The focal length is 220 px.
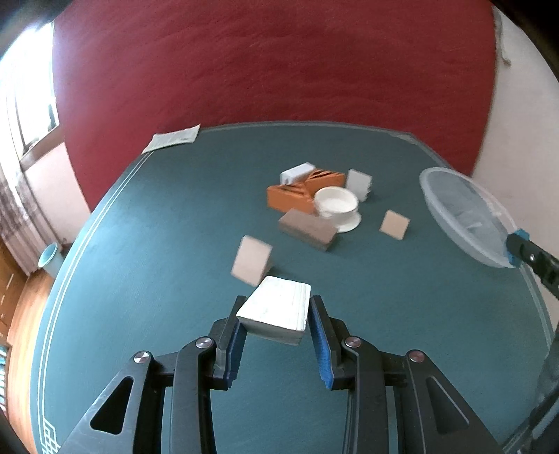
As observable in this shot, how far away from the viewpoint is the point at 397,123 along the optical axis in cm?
56.5

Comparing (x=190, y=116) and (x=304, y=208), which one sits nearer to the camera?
(x=304, y=208)

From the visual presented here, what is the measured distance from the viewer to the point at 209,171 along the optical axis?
34.2cm

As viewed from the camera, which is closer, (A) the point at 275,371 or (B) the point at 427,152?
(A) the point at 275,371

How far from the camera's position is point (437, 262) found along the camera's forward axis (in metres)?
0.209

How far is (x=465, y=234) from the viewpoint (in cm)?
19.1

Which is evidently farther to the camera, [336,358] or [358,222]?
[358,222]

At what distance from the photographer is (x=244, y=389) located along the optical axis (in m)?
0.133

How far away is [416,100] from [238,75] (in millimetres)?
569

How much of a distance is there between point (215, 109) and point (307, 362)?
62.6cm

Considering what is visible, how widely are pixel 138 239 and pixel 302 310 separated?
245mm

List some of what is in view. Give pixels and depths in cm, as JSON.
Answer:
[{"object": "table", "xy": [157, 244], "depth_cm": 23.1}, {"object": "white block", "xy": [276, 312], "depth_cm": 9.6}]

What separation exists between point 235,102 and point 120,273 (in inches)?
20.74

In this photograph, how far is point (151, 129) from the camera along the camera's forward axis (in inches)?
19.86

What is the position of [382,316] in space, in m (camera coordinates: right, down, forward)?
(0.090, 0.067, 0.172)

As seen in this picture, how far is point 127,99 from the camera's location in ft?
1.363

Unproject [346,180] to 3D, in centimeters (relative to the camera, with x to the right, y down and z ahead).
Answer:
(10.0, -9.6, 31.8)

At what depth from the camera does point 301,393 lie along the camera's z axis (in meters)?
0.132
